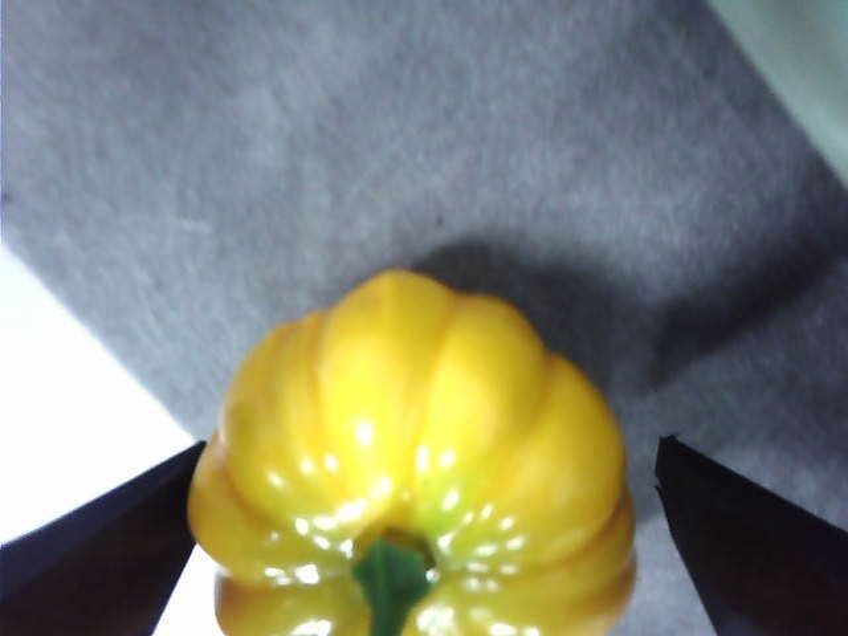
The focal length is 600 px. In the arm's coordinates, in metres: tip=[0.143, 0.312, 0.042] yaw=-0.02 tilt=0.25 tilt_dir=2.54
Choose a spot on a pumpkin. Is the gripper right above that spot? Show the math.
Pumpkin: pixel (412, 452)
Going straight down, the gripper lands at: (439, 459)
Error right in the image ≈ 0.003 m
Error up in the image ≈ 0.017 m
Image right, in the arm's axes = (cos(yaw), sin(yaw)) = (cos(-0.02), sin(-0.02)) = (1.000, -0.020)
Image up, in the arm's axes = (-sin(yaw), cos(yaw)) = (0.020, 1.000)
Move = error right * image right + error up * image up = 0.003 * (1.000, -0.020) + 0.017 * (0.020, 1.000) = (0.003, 0.017) m
Goal = tip + move = (0.143, 0.312) + (0.003, 0.017) = (0.146, 0.329) m
Length of the move = sqrt(0.003^2 + 0.017^2) = 0.017 m
Lined up (within 0.02 m)? 0.017 < 0.02, so yes
